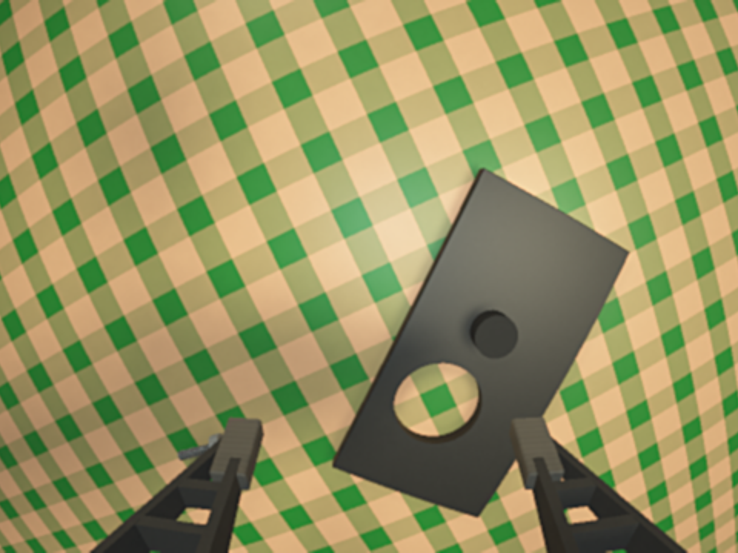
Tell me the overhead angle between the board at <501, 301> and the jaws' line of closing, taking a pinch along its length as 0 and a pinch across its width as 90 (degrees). 64 degrees
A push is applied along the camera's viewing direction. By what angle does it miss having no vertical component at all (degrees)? 80 degrees
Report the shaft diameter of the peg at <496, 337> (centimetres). 2 cm
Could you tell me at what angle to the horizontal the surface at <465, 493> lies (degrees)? 0 degrees
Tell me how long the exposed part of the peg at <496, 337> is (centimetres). 1 cm
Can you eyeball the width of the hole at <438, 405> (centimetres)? 4 cm
